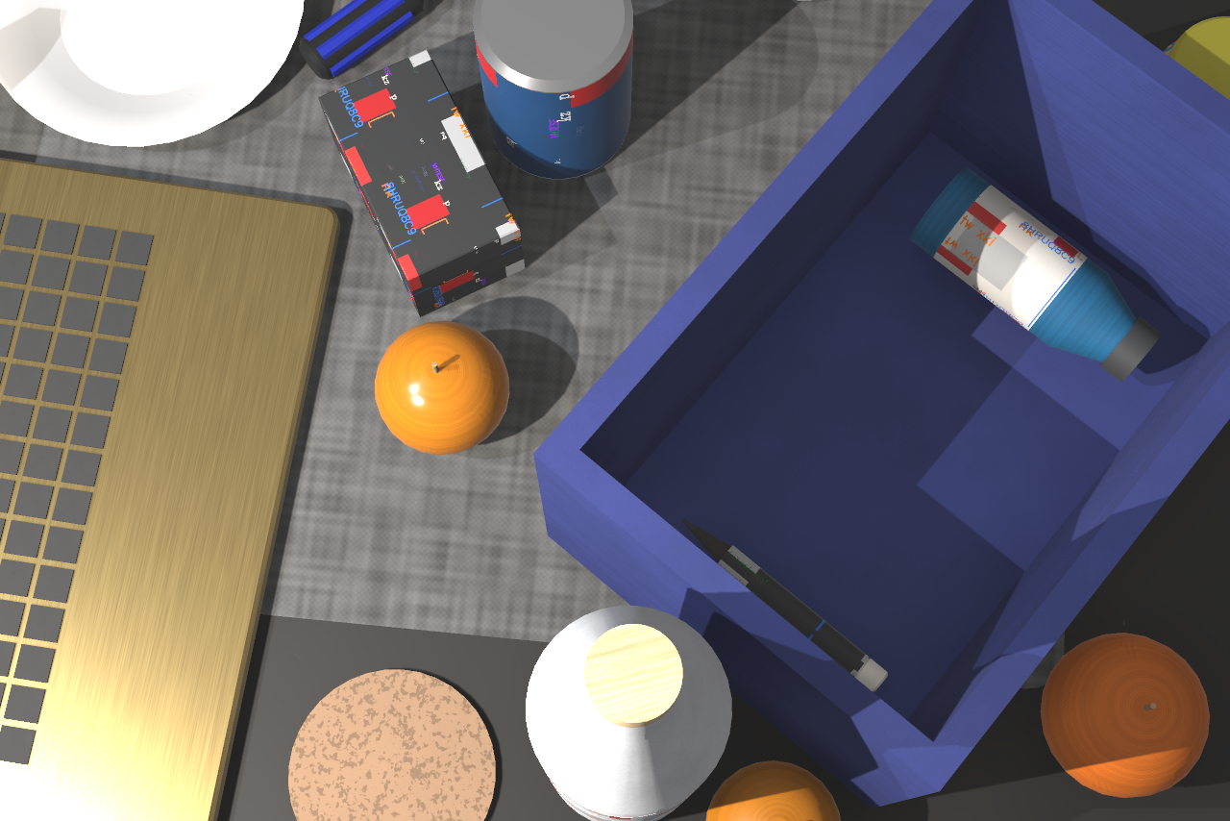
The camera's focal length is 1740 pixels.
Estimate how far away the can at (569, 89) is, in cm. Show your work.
Real span ~ 7.1 cm
Endpoints: (482, 89), (630, 89)
Span in pixels = 630 - 482 = 148 px
Depth = focal length * real span / span in pixels = 1740 * 7.1 / 148 = 83.5 cm
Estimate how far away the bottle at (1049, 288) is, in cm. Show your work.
Real span ~ 12.3 cm
Endpoints: (935, 201), (1142, 358)
Span in pixels = sqrt((1142 - 935)**2 + (358 - 201)**2) = 260 px
Depth = focal length * real span / span in pixels = 1740 * 12.3 / 260 = 82.3 cm
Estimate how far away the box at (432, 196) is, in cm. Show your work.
Real span ~ 11.7 cm
Endpoints: (371, 73), (478, 290)
Span in pixels = sqrt((478 - 371)**2 + (290 - 73)**2) = 242 px
Depth = focal length * real span / span in pixels = 1740 * 11.7 / 242 = 84.1 cm
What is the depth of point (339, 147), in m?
0.864
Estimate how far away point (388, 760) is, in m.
0.811
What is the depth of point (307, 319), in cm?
85.8
